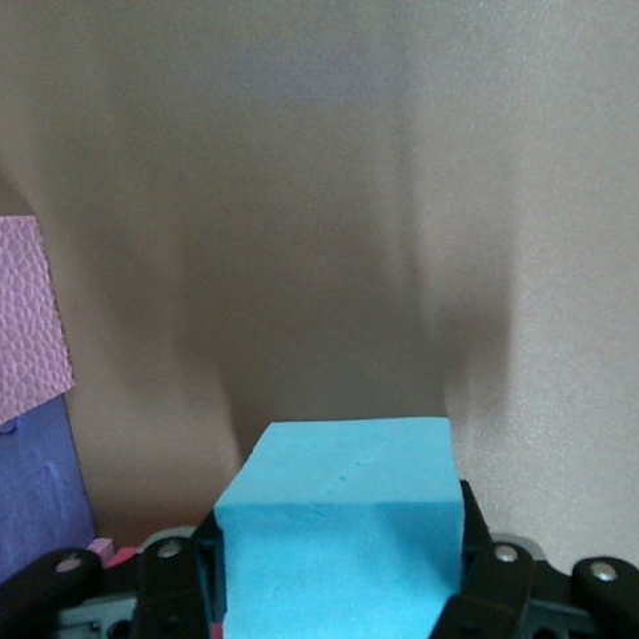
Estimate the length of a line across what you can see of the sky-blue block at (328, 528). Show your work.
Actual size ≈ 5.6 cm
Edge pixels: (221, 528), (462, 528)
Apparent size = 462 − 221 = 241 px
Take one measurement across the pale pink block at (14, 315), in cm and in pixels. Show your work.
Actual size ≈ 6.0 cm
Edge pixels: (14, 217), (14, 417)
Apparent size = 417 − 217 = 200 px
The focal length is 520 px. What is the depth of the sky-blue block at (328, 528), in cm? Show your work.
Distance = focal length × actual size ÷ apparent size = 520 × 5.6 ÷ 241 = 12.1 cm
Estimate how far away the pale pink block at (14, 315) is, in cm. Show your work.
Distance = focal length × actual size ÷ apparent size = 520 × 6.0 ÷ 200 = 15.6 cm
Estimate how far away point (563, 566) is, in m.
0.183
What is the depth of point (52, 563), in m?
0.105
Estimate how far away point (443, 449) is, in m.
0.145
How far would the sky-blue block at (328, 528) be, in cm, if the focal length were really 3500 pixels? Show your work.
Distance = focal length × actual size ÷ apparent size = 3500 × 5.6 ÷ 241 = 81.3 cm
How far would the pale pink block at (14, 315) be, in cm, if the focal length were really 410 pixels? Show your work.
Distance = focal length × actual size ÷ apparent size = 410 × 6.0 ÷ 200 = 12.3 cm
